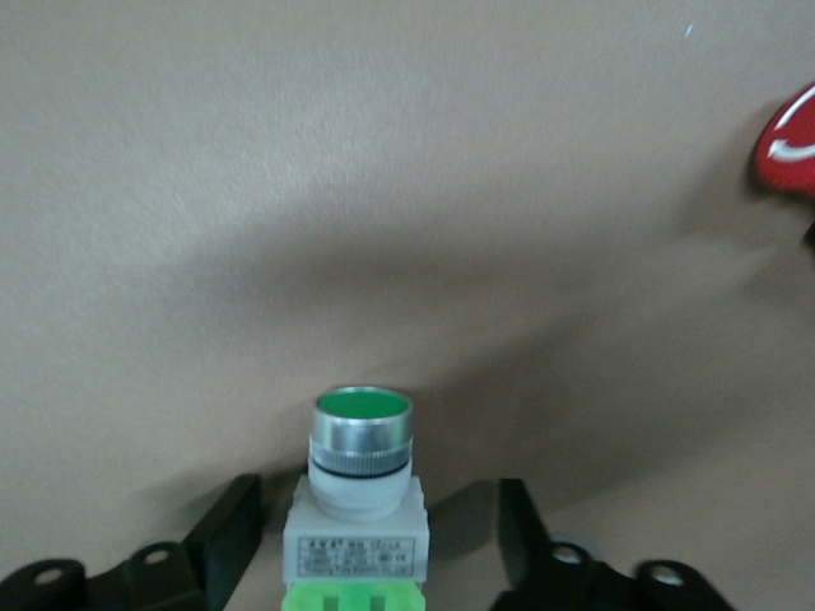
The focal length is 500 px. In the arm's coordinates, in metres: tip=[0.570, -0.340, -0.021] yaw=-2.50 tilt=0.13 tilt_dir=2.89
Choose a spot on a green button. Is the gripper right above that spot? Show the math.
Green button: pixel (363, 489)
Where the gripper would land: (380, 497)
Offset right in the picture ≈ -0.004 m
Offset up in the picture ≈ 0.024 m
Picture right, in the arm's axes = (cos(yaw), sin(yaw)) = (cos(-2.50), sin(-2.50)) = (-0.801, -0.598)
Picture up, in the arm's axes = (-sin(yaw), cos(yaw)) = (0.598, -0.801)
Move = offset right × picture right + offset up × picture up = -0.004 × (-0.801, -0.598) + 0.024 × (0.598, -0.801) = (0.018, -0.017) m
New position = tip + move = (0.570, -0.340) + (0.018, -0.017) = (0.588, -0.357) m
Length of the move = √(0.018² + (-0.017)²) = 0.025 m
Lined up (within 0.02 m)? 0.025 ≥ 0.02, so no
